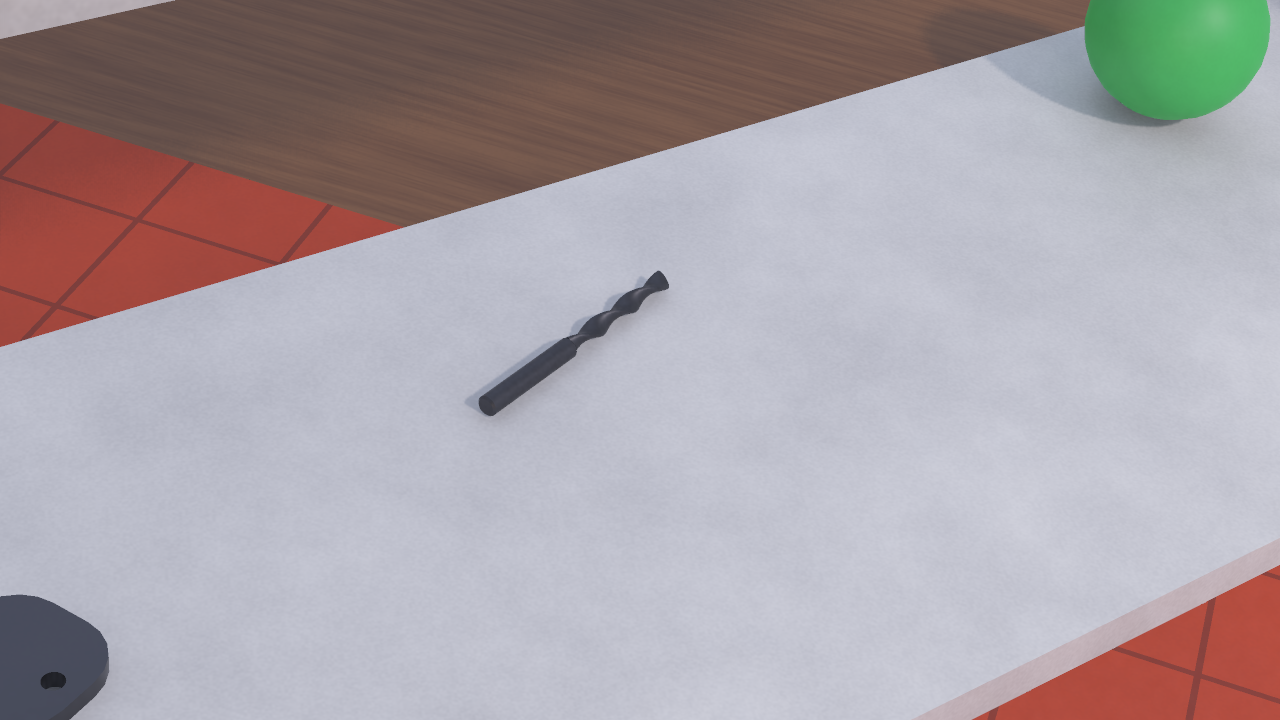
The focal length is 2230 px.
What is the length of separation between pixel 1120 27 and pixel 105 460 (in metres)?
0.255

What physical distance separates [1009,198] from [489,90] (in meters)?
0.125

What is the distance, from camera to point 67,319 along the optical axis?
443mm

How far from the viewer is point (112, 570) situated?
14.93 inches

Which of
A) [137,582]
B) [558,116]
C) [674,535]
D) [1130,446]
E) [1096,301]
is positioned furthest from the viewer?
[558,116]

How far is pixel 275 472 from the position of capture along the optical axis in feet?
1.322

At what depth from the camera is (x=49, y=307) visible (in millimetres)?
445

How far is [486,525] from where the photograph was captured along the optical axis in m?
0.399

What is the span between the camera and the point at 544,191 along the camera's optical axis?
48.2 cm

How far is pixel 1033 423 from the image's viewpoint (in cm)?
44.1

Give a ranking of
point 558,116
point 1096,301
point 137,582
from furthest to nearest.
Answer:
point 558,116, point 1096,301, point 137,582

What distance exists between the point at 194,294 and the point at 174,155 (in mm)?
63

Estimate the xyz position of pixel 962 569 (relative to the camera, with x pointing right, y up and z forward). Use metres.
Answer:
(0.059, -0.038, 0.406)

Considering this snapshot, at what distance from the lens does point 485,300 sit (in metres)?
0.450

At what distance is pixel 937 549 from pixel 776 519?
1.18 inches

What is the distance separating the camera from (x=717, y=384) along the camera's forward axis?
1.437ft

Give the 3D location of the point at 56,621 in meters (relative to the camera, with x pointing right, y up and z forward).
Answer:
(-0.095, -0.043, 0.364)

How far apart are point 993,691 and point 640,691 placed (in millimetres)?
63

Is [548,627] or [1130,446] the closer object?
[548,627]

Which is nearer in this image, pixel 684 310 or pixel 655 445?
pixel 655 445

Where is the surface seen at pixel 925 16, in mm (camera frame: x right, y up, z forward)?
(74, 89, 581)

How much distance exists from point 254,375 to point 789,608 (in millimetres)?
112

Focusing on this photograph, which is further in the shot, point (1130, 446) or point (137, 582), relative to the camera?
point (1130, 446)
